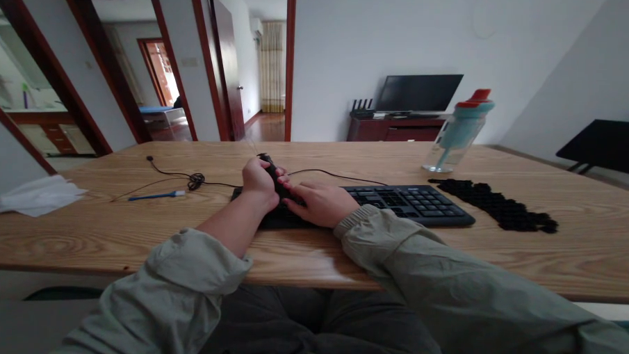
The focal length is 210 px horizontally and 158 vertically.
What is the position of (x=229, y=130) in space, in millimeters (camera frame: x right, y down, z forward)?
(-1120, -810, 2763)

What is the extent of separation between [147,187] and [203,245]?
1.181ft

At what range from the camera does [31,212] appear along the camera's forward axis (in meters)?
0.313

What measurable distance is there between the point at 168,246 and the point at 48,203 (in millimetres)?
425

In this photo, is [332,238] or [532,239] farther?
[532,239]

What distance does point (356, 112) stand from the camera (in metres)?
2.491

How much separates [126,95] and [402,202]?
3.109m

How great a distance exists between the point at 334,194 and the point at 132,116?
3.066 metres

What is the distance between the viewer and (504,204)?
0.489 meters

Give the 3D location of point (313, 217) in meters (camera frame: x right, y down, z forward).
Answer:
(-0.003, 0.082, 0.327)

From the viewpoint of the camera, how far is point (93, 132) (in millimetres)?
1906

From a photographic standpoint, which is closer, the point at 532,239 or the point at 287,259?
the point at 287,259

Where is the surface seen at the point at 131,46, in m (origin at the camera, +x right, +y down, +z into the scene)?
(-3.910, -3.704, 4.311)

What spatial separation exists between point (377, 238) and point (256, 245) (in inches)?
6.74

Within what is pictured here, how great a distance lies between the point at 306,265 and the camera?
282mm

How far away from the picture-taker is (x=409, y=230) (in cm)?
28.7

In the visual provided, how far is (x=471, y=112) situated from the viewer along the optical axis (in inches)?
22.53

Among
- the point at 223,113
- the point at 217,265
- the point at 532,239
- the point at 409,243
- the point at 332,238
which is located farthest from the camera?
the point at 223,113

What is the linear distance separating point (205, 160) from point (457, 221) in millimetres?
645

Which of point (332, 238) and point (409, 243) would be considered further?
point (332, 238)

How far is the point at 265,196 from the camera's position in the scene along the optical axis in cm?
30.2

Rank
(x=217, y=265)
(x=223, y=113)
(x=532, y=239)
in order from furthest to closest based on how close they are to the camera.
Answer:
(x=223, y=113) → (x=532, y=239) → (x=217, y=265)

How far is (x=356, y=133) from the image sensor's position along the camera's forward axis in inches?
96.54
